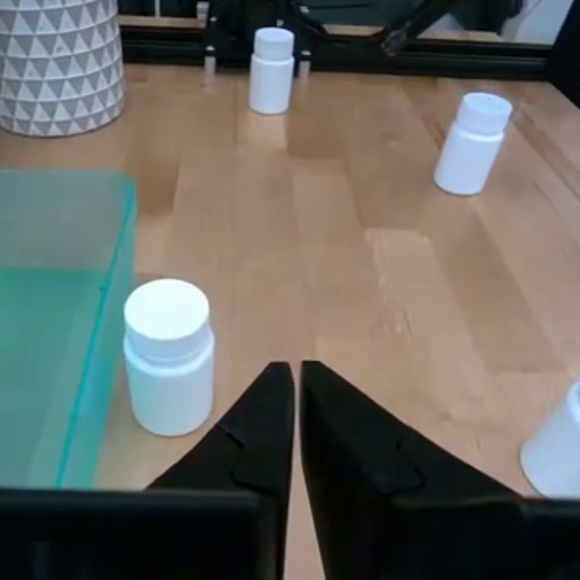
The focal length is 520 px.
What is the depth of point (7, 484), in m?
0.23
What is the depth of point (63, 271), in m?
0.34
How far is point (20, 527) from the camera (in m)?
0.04
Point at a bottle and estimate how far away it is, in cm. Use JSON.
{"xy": [169, 339], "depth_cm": 21.6}
